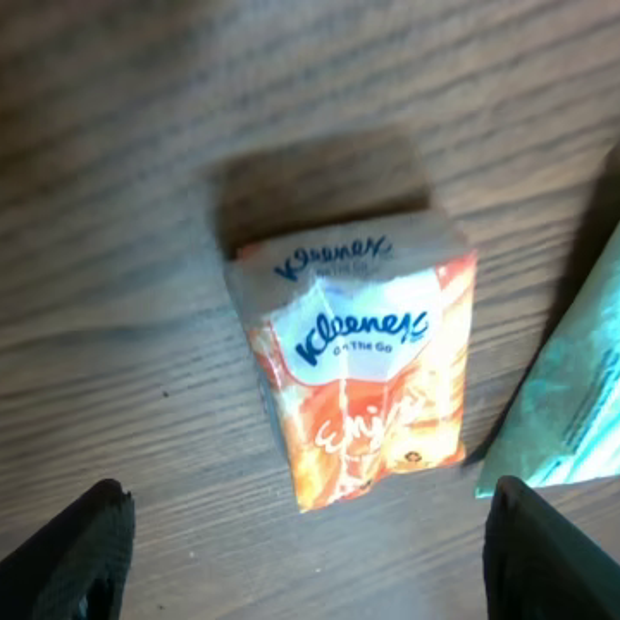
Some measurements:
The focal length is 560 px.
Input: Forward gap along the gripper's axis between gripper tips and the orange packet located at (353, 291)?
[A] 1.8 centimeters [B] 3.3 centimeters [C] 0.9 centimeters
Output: [B] 3.3 centimeters
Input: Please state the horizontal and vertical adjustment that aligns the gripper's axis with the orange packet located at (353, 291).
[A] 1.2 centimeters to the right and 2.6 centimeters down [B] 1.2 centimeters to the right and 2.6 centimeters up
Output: [B] 1.2 centimeters to the right and 2.6 centimeters up
